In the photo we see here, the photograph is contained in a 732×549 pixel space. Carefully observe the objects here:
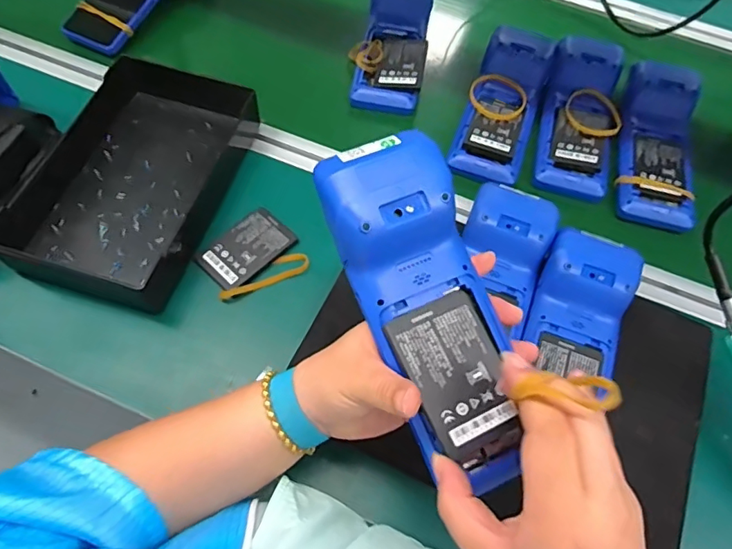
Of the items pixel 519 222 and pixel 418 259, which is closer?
pixel 418 259

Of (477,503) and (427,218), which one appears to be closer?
(477,503)

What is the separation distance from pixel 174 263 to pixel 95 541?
250 millimetres

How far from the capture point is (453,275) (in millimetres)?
334

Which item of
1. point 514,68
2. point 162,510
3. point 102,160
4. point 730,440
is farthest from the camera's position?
point 514,68

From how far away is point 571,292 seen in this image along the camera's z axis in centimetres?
47.1

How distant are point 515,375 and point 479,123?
1.339 ft

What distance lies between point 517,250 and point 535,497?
28.0 centimetres

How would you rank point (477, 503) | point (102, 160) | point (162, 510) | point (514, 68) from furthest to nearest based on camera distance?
point (514, 68) → point (102, 160) → point (162, 510) → point (477, 503)

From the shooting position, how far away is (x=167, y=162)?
56.5 centimetres

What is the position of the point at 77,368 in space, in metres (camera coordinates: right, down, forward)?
(-0.282, 0.092, 0.504)

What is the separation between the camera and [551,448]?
24.3 cm

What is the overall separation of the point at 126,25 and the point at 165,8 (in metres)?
0.072

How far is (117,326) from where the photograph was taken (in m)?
0.527

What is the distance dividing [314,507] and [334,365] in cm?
10.4

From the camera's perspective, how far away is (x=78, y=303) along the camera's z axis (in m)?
0.524

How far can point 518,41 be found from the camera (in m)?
0.629

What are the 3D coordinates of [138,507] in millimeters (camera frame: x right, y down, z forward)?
(-151, 155, 342)

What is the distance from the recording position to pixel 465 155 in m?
0.577

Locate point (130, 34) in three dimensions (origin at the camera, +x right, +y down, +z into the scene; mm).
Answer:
(-299, -305, 653)

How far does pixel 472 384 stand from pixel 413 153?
0.478 feet

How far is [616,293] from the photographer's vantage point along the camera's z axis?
0.461 metres
